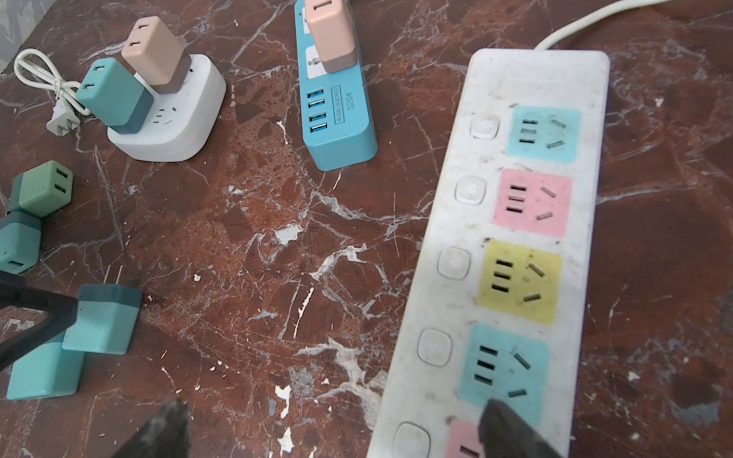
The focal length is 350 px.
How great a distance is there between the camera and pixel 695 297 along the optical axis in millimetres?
195

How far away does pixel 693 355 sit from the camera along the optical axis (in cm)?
18.6

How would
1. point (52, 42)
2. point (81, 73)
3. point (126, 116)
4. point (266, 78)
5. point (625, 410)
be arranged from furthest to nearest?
1. point (52, 42)
2. point (81, 73)
3. point (266, 78)
4. point (126, 116)
5. point (625, 410)

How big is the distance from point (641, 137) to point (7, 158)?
613 mm

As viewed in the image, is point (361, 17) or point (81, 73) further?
point (81, 73)

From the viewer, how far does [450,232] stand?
20.4cm

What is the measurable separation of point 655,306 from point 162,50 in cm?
37.5

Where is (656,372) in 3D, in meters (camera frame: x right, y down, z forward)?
(0.137, 0.063, 0.187)

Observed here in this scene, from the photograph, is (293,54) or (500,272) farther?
(293,54)

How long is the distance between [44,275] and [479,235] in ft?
1.21

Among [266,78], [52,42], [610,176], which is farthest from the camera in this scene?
[52,42]

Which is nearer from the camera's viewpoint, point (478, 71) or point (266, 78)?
point (478, 71)

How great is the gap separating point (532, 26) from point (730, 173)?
15.3 cm

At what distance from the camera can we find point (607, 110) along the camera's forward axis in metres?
0.24

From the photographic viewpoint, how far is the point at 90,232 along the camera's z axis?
0.30m

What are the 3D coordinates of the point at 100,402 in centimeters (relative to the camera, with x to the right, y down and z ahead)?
(-19.3, 11.7, 23.9)

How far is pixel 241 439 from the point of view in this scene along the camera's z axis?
212mm

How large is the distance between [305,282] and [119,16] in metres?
0.47

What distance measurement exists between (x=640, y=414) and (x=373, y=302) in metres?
0.14

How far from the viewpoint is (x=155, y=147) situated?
11.35 inches

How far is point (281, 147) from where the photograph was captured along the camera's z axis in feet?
0.95

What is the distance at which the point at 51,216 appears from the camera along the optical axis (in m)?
0.32

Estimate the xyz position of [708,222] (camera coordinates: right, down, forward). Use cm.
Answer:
(17.8, -0.4, 20.6)
